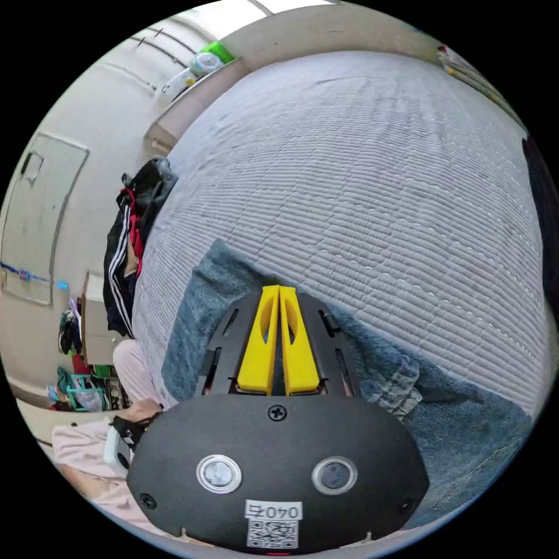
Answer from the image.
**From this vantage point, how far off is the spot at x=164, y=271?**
I'd say 34.3 centimetres.

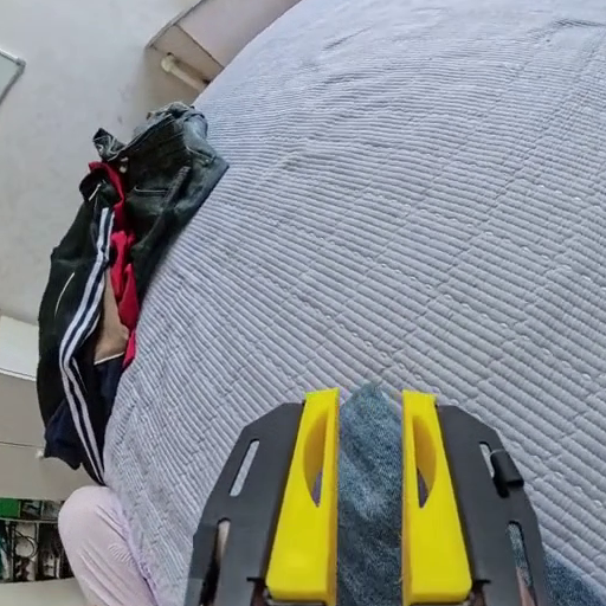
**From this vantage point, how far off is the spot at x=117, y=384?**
I'd say 53.4 centimetres.

